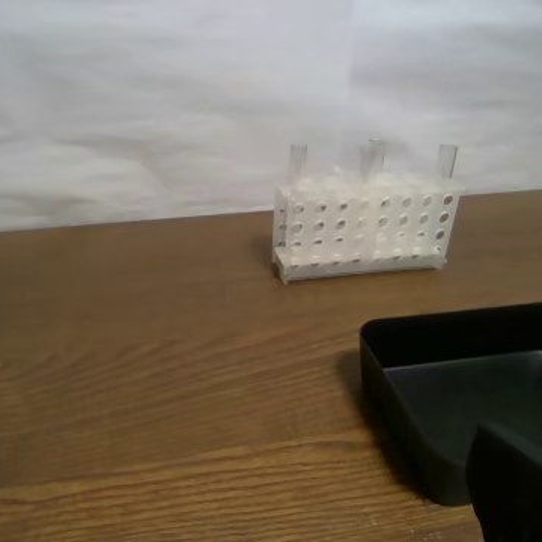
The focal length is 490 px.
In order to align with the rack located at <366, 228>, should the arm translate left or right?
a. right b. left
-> a. right
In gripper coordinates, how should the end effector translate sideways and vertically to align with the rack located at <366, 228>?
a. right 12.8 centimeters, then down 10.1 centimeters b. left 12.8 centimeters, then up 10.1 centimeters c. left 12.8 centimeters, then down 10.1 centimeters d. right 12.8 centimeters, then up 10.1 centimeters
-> a. right 12.8 centimeters, then down 10.1 centimeters
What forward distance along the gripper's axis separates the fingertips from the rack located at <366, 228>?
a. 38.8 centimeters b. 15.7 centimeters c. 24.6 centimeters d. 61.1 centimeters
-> a. 38.8 centimeters
